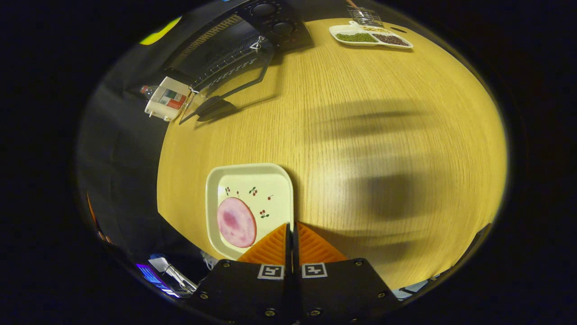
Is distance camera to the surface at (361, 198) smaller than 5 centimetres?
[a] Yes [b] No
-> b
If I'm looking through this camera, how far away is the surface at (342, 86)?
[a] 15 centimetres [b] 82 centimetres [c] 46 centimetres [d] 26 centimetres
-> a
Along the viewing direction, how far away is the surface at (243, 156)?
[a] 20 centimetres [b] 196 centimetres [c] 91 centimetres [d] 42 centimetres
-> a
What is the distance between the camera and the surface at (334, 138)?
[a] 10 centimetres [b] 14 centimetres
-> b
